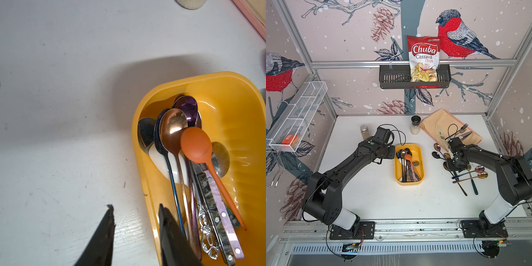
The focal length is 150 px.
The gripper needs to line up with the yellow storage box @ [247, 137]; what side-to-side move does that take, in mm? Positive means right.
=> 150
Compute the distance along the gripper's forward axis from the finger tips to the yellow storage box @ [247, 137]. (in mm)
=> 112
